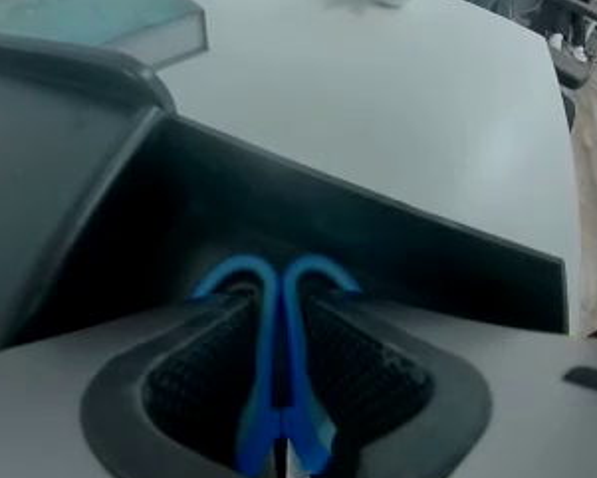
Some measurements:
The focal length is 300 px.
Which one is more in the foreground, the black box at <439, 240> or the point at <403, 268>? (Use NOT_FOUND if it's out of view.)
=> The black box at <439, 240>
